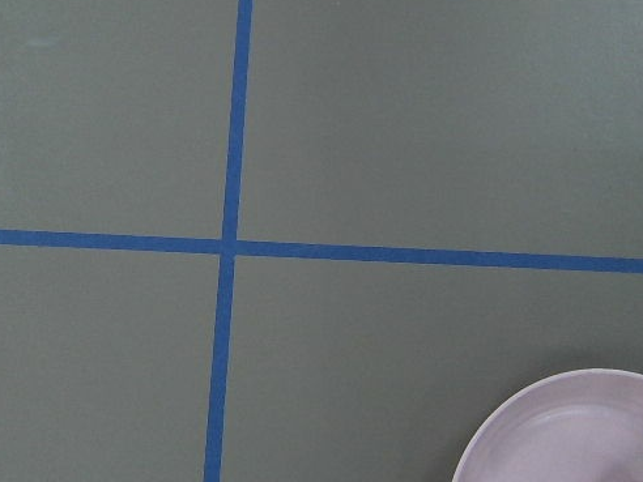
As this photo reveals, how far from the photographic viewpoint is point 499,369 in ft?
1.289

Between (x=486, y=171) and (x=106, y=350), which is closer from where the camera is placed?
(x=106, y=350)

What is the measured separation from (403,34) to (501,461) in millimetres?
301

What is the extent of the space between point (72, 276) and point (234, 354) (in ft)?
0.388

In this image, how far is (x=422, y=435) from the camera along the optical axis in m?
0.381

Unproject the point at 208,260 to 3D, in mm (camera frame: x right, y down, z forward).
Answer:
(-75, 13, 402)

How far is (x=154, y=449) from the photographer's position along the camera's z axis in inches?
14.68

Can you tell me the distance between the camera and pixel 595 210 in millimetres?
421

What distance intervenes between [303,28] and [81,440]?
0.318m

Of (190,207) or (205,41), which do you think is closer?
(190,207)

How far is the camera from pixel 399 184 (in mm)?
419

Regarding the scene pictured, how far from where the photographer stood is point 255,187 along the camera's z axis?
0.415 meters

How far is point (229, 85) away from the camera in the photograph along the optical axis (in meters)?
0.431

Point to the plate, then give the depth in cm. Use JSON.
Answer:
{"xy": [529, 473], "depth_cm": 37.2}

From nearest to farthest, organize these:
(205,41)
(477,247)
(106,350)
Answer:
(106,350), (477,247), (205,41)

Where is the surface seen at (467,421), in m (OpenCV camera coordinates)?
(0.093, 0.116, 0.384)

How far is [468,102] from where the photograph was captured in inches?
17.14

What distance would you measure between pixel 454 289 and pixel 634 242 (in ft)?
0.428
